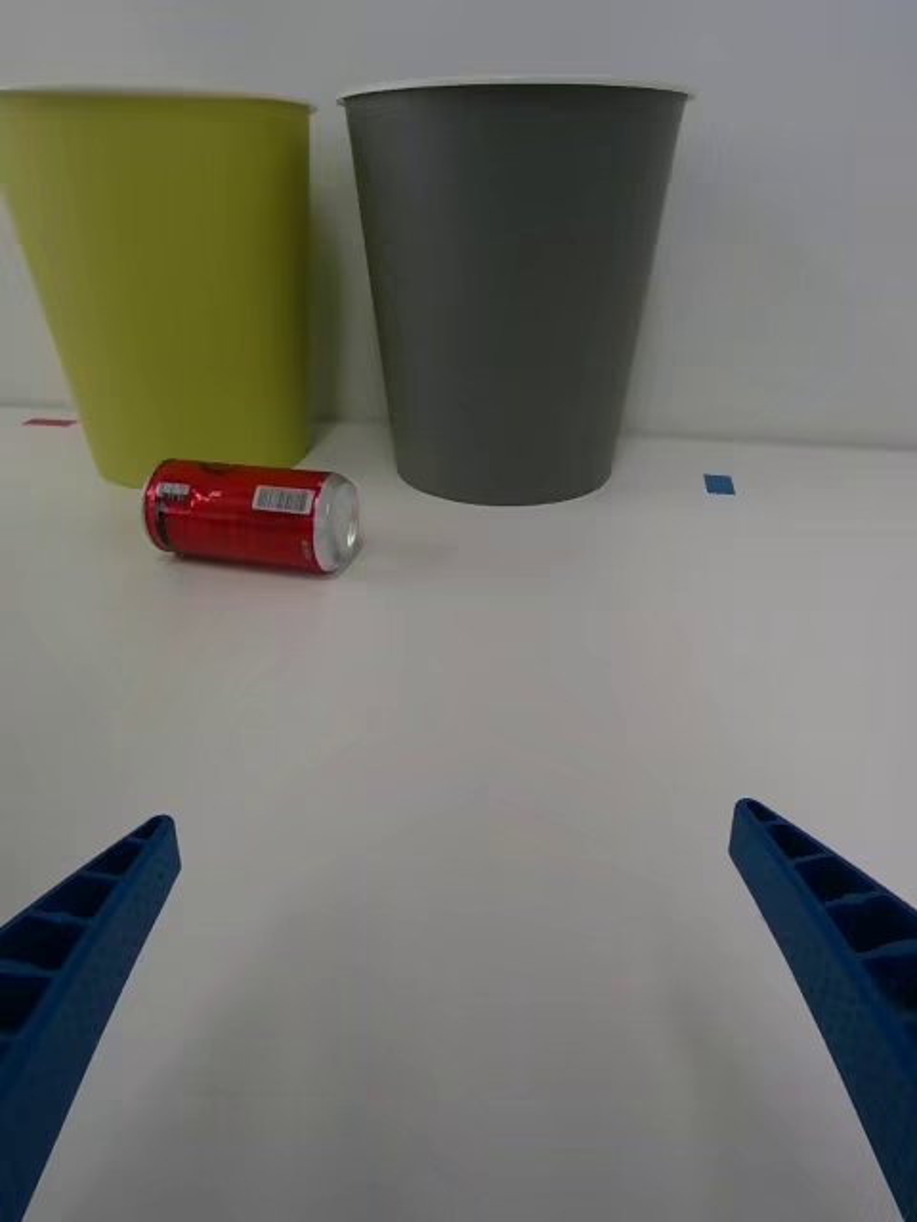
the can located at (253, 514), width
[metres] Around 0.053 metres across.
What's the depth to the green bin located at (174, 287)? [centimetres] The depth is 43.9 centimetres.
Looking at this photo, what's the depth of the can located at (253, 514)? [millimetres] It's roughly 380 millimetres from the lens.
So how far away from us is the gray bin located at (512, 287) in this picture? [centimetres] Around 41.3 centimetres.
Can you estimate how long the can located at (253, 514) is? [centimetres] Best guess, 11.3 centimetres.
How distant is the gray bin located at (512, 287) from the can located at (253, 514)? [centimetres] My estimate is 19.0 centimetres.
